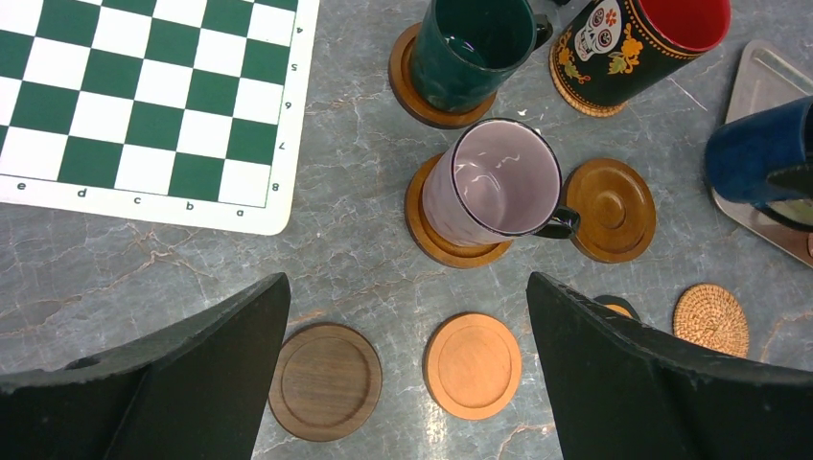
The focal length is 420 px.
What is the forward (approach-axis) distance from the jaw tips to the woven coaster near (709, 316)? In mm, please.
About 127 mm.
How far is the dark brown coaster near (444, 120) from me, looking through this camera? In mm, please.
Looks like 387 mm.
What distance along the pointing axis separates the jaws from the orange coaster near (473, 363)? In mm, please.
60 mm or so.
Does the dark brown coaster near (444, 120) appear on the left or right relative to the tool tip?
Right for the dark brown coaster near (444, 120).
